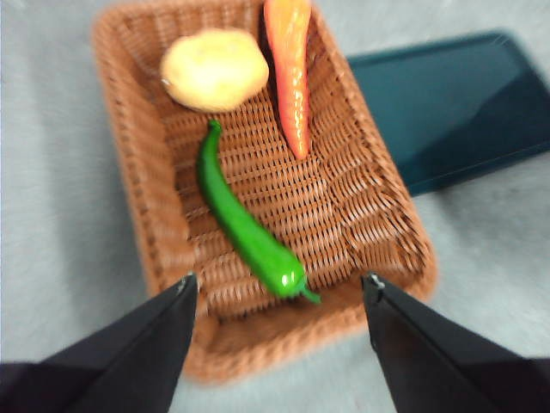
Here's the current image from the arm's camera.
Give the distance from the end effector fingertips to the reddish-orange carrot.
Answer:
24.8 centimeters
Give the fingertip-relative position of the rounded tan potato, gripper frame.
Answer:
Left 5.2 centimeters, up 6.5 centimeters and forward 20.5 centimeters
